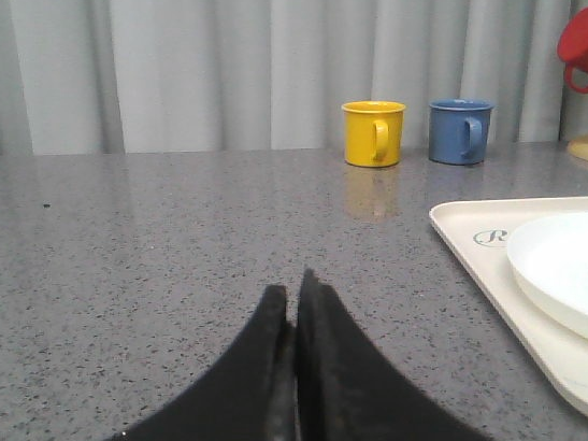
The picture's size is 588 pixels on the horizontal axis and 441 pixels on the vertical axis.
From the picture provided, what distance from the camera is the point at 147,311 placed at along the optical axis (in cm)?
32.3

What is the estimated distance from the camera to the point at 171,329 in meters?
0.304

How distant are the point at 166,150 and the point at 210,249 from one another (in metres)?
0.342

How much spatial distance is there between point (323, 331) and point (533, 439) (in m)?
0.171

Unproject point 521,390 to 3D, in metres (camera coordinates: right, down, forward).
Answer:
(0.105, 0.079, 0.247)

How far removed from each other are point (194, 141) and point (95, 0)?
207 mm

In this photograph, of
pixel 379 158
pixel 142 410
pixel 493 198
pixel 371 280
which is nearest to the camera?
pixel 142 410

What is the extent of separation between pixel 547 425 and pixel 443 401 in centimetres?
4.3

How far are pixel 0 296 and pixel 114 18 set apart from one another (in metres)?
0.419

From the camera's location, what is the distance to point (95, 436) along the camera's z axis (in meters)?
0.229

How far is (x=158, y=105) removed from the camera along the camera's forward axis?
686 millimetres

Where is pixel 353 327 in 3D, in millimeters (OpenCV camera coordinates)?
(11, 20, 98)

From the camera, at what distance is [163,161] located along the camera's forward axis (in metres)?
0.666

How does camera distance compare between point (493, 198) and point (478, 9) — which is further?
point (478, 9)

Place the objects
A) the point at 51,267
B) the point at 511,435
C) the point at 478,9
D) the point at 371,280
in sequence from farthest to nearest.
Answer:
the point at 478,9 > the point at 51,267 > the point at 371,280 > the point at 511,435

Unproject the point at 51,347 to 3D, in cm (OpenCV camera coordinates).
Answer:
(-13.1, 6.9, 29.1)

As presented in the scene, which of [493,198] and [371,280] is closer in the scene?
[371,280]

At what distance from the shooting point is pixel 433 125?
63.4 cm

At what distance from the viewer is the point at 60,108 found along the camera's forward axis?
2.234ft

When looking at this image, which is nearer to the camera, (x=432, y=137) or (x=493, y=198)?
(x=493, y=198)

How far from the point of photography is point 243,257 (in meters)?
0.392

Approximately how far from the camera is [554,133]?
0.733m

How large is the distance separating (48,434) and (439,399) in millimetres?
171
